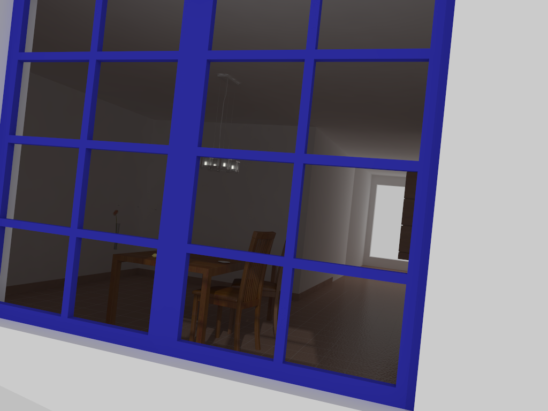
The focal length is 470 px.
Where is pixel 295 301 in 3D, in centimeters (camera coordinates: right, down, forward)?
(30, 135, 668)

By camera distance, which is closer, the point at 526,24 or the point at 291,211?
the point at 526,24

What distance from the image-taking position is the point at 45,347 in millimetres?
1708

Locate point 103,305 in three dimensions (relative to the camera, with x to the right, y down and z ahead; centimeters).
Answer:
(-189, 111, 528)

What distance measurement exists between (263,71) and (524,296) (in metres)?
3.50

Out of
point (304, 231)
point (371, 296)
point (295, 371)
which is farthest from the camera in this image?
point (371, 296)

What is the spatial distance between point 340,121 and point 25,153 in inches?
150

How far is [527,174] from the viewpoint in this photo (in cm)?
124

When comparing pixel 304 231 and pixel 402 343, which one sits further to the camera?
pixel 304 231

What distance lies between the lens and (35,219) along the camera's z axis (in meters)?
5.56

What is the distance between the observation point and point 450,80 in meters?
1.31

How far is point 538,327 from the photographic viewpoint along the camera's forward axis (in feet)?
3.99

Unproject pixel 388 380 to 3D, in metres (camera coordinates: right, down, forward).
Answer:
(0.91, 1.39, 3.76)

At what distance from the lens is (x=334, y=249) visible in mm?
9005

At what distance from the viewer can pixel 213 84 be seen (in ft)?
16.4

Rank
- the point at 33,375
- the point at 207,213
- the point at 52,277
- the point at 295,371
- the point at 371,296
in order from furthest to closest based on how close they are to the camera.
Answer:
the point at 371,296, the point at 207,213, the point at 52,277, the point at 33,375, the point at 295,371

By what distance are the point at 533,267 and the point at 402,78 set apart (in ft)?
10.4

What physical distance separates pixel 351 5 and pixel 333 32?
440mm

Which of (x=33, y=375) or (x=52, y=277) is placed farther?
(x=52, y=277)

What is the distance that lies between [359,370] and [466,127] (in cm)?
309

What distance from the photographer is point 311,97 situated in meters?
1.53

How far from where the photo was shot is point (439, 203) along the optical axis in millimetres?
1305

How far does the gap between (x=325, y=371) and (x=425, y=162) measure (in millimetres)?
709
